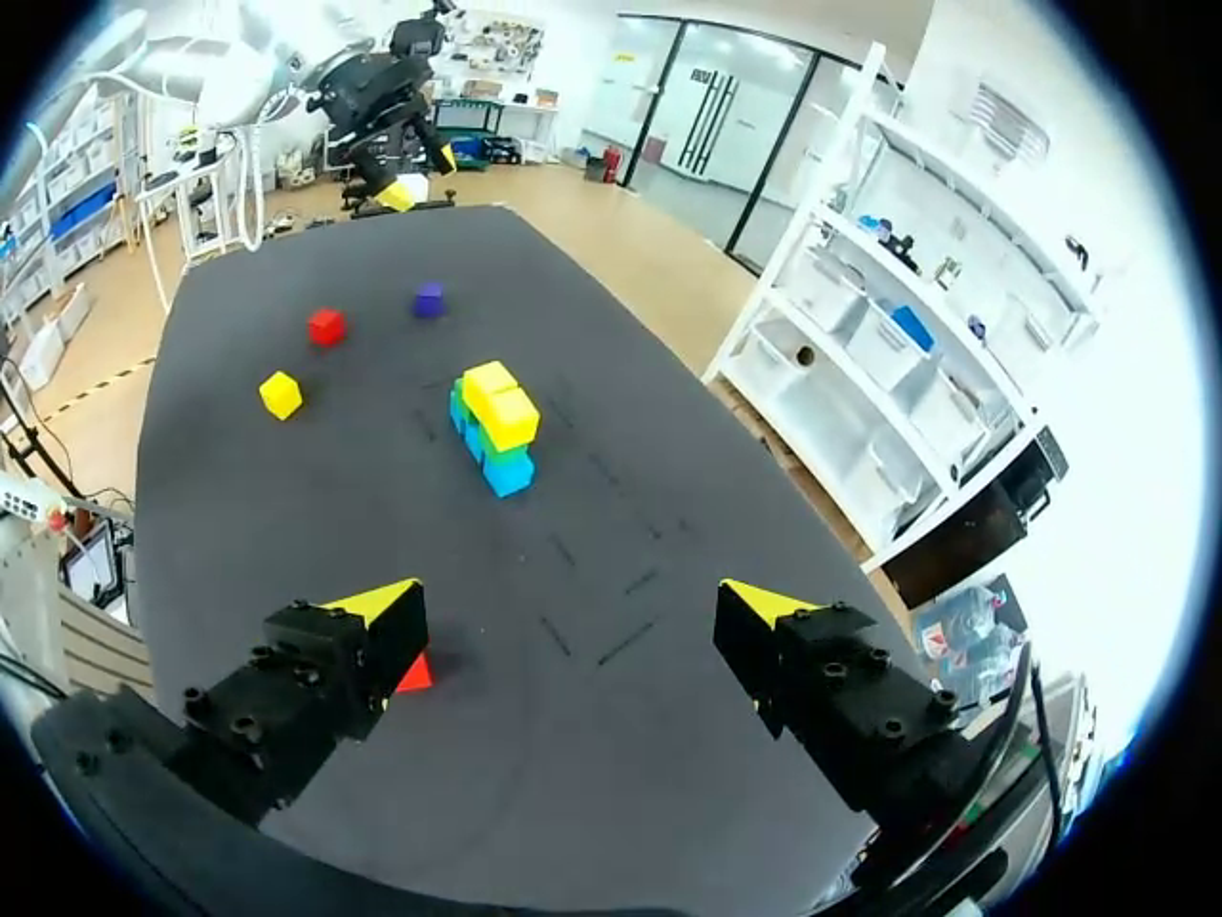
1. Suppose the image is mirrored across its horizontal midline. Is the red cube at (329, 325) then left or right of centre?
A: left
B: right
A
2. Is the pixel column number of the red cube at (329, 325) higher than that of the image's centre column?
A: no
B: yes
A
3. With only the camera's flash as light, would the yellow cube at (510, 425) receive less flash light than the small purple cube at (430, 304)?
A: yes
B: no
B
